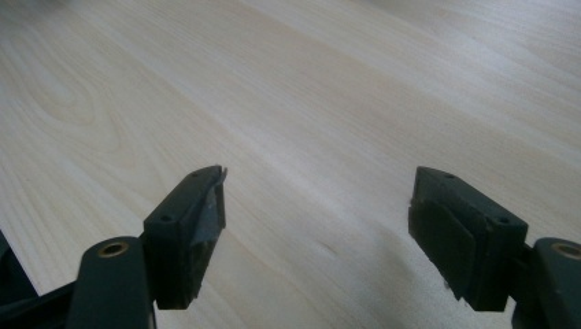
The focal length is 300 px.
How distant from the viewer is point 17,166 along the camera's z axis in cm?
16.4

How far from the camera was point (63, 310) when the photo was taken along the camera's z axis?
2.31 inches

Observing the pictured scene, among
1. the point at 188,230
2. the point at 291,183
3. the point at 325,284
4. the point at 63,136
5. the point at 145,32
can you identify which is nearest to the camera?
the point at 188,230

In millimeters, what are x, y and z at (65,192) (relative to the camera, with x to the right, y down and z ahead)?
(-116, 14, 153)

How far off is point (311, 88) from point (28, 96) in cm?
18.1

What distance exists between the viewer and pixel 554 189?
130mm

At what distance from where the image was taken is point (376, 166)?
0.143 metres

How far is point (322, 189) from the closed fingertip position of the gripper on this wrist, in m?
0.029

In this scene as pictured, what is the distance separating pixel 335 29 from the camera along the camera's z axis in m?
0.189

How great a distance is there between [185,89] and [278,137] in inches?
2.67

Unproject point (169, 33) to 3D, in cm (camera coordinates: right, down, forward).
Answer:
(-8.2, -9.1, 20.3)

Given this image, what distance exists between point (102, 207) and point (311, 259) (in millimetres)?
106

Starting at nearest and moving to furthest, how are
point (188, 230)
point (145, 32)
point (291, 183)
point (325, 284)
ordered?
point (188, 230) < point (325, 284) < point (291, 183) < point (145, 32)

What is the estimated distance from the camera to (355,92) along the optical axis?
16.5cm

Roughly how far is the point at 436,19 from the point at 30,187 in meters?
0.252

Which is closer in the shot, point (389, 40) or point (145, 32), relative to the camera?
point (389, 40)

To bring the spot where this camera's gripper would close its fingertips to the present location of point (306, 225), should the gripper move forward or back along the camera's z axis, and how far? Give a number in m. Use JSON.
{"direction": "forward", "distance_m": 0.021}

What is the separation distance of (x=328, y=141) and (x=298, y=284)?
7.0 cm

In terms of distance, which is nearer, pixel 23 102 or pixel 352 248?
pixel 352 248

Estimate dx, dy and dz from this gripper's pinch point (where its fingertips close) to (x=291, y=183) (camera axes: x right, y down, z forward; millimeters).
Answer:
(-8, 0, 31)

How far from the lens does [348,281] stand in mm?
121

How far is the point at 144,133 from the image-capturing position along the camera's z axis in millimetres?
165

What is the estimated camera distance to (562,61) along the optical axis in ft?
0.526

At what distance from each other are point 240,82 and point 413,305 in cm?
14.3

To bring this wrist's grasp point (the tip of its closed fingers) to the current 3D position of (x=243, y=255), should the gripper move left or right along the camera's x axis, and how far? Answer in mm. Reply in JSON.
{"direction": "left", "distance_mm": 29}

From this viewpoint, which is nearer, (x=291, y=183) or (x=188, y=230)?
(x=188, y=230)

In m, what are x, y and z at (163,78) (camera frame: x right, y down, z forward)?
(-0.078, -0.054, 0.184)
